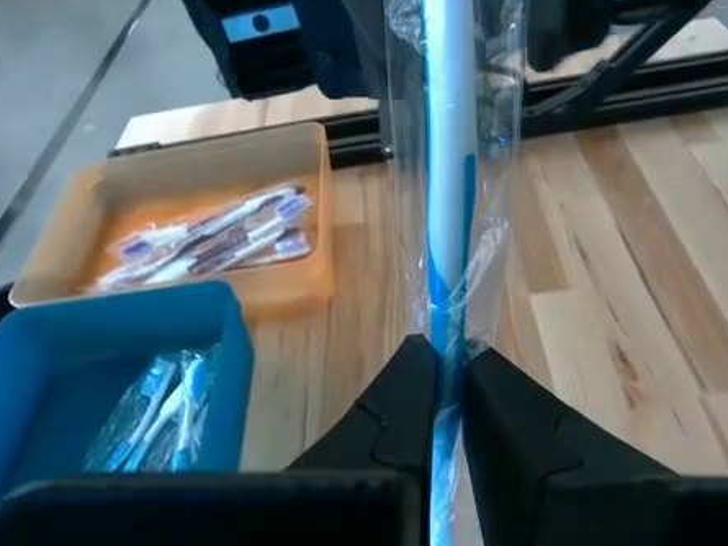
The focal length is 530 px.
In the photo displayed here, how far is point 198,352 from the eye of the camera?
42.6cm

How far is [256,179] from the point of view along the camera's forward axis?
1.830 ft

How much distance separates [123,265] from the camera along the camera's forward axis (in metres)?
0.504

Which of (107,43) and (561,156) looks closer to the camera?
(561,156)

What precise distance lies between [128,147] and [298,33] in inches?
19.89

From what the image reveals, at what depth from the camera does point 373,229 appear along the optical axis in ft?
1.653

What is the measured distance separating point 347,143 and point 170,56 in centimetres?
289.7

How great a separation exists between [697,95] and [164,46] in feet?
10.611

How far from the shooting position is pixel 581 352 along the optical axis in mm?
375

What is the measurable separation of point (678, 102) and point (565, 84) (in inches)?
4.56

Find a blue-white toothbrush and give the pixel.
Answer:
(444, 179)

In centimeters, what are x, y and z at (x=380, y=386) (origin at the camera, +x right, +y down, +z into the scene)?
(0.3, 1.8, 8.2)

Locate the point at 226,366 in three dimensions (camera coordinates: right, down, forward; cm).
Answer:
(-9.3, 6.4, 36.7)

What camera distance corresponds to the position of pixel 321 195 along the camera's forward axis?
44.9 centimetres

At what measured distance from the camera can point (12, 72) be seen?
3276 mm

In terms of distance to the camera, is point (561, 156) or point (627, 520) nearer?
point (627, 520)

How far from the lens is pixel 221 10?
20.0 centimetres

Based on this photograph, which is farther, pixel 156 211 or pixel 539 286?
pixel 156 211

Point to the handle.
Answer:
(437,362)
